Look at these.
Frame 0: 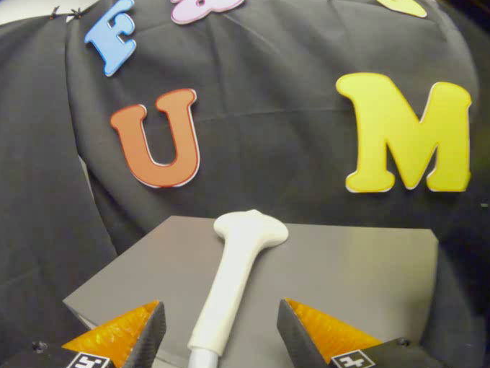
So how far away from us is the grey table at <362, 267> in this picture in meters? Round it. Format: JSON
{"result_m": 0.24}
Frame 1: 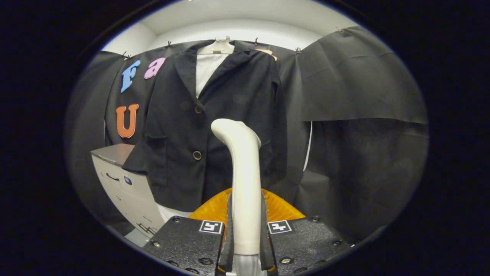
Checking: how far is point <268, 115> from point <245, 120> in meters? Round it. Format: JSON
{"result_m": 0.06}
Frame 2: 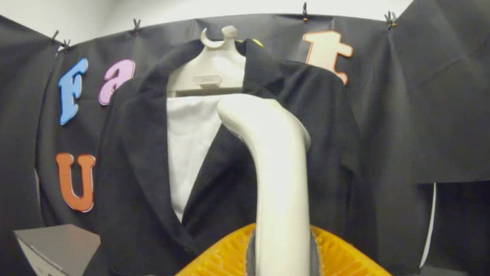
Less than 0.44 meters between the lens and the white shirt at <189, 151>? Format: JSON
{"result": true}
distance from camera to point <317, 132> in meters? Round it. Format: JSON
{"result_m": 0.28}
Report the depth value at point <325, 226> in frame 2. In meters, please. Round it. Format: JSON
{"result_m": 0.24}
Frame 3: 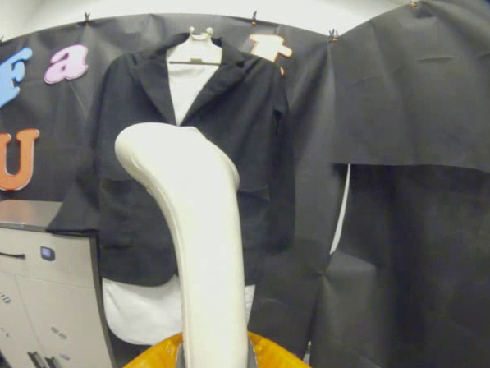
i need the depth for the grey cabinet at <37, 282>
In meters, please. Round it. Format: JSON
{"result_m": 0.47}
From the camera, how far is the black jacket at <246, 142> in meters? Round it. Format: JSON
{"result_m": 0.57}
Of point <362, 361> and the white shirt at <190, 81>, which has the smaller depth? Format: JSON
{"result": "white shirt at <190, 81>"}
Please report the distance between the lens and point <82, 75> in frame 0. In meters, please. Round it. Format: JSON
{"result_m": 0.56}
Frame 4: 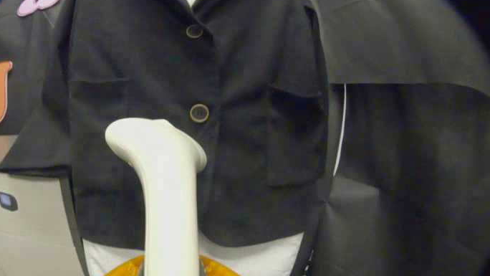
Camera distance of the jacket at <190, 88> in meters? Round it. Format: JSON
{"result_m": 0.28}
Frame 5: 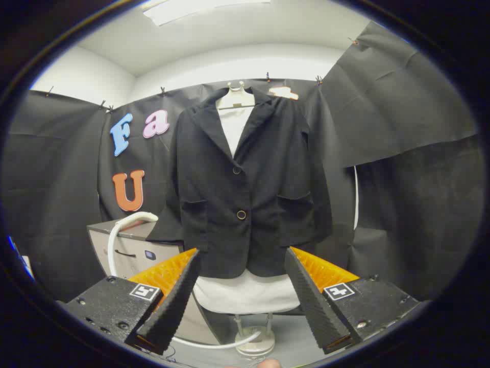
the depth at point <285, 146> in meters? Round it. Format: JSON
{"result_m": 0.44}
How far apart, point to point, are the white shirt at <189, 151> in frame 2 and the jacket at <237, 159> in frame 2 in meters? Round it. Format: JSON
{"result_m": 0.07}
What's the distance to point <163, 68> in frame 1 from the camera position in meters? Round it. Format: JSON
{"result_m": 0.28}
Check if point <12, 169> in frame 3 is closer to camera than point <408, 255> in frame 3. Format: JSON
{"result": false}
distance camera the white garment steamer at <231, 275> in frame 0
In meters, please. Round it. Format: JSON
{"result_m": 0.21}
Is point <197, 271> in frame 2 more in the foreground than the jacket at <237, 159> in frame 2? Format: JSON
{"result": true}
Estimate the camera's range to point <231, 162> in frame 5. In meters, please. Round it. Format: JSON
{"result_m": 0.42}
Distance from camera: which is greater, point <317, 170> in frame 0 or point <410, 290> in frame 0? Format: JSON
{"result": "point <317, 170> in frame 0"}
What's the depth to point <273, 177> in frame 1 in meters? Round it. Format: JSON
{"result_m": 0.39}
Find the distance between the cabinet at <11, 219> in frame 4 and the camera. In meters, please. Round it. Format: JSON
{"result_m": 0.21}
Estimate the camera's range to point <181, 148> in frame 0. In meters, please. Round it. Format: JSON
{"result_m": 0.62}
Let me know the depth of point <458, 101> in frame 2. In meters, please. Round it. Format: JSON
{"result_m": 0.41}
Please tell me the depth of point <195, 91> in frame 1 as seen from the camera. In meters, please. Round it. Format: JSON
{"result_m": 0.28}
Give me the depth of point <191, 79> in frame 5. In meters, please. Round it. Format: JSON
{"result_m": 1.01}
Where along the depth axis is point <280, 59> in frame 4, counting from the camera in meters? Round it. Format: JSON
{"result_m": 0.33}
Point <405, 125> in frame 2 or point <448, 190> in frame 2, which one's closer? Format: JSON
{"result": "point <448, 190> in frame 2"}
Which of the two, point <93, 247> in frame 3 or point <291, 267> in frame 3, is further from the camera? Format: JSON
{"result": "point <291, 267> in frame 3"}
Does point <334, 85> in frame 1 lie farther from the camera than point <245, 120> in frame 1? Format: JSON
{"result": true}
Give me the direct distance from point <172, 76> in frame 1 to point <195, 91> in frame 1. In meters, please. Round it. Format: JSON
{"result_m": 0.11}
